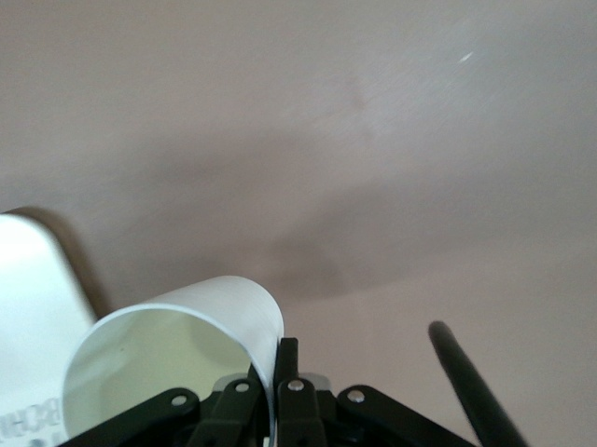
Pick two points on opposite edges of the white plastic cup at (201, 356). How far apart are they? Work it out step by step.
Physical span ≈ 7.2 cm
Opposite edges: (72, 355), (274, 358)
Span in pixels = √((274 - 72)² + (358 - 355)²) = 202 px
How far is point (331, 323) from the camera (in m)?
0.276
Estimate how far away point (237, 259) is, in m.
0.263
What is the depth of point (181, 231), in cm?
25.7
